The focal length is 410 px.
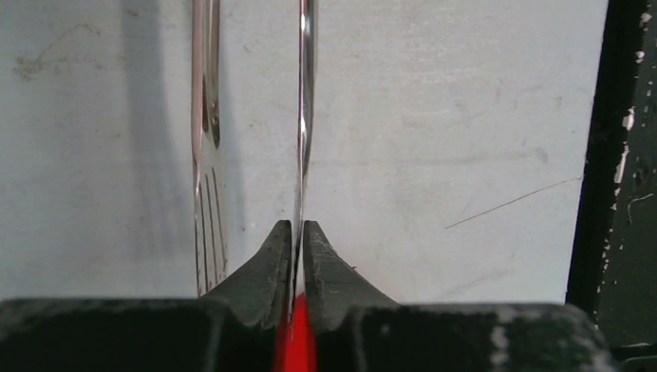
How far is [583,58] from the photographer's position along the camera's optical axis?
205 mm

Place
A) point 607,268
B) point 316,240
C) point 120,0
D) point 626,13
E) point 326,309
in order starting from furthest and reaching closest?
point 607,268 > point 626,13 > point 120,0 > point 316,240 > point 326,309

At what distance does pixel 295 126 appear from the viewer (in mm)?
193

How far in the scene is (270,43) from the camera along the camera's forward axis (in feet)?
0.60

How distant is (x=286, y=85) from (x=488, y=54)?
0.10 m

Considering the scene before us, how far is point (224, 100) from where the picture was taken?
18.5cm

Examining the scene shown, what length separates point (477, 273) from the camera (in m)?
0.23

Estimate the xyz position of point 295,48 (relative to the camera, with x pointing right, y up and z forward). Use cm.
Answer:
(-1.5, 6.2, 18.4)

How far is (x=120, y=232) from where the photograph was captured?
194mm

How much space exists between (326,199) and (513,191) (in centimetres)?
9.8

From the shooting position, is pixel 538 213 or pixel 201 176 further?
pixel 538 213

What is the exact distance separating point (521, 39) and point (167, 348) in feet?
0.70

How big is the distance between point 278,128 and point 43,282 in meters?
0.14

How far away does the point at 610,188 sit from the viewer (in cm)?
22.5

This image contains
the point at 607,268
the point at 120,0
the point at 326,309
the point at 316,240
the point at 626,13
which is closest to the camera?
the point at 326,309

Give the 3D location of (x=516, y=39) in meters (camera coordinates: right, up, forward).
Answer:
(0.089, 0.070, 0.198)

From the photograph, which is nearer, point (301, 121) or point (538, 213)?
point (301, 121)

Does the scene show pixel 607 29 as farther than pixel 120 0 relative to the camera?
Yes

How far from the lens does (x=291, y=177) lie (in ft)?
0.65

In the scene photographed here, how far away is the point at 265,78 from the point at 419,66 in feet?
0.24

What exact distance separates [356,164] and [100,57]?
127 millimetres

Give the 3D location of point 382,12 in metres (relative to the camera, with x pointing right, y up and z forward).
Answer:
(0.024, 0.079, 0.186)

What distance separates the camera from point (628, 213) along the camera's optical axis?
22.9 cm
